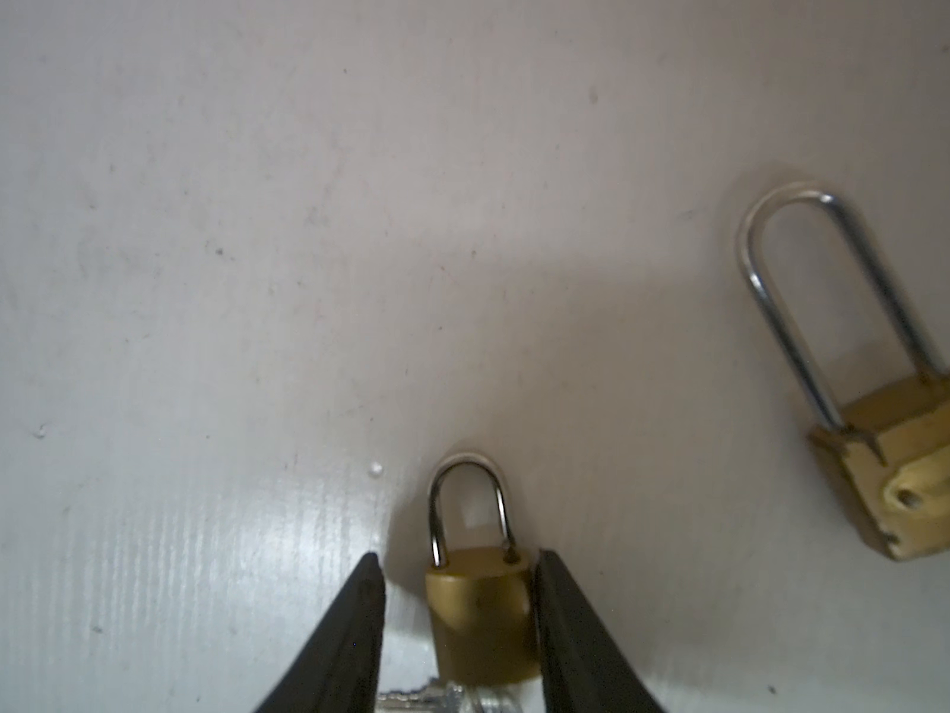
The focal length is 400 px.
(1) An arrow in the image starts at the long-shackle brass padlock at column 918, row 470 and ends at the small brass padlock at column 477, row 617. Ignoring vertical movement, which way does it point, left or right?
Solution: left
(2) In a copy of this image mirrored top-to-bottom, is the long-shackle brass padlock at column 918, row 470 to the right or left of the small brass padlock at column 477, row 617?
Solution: right
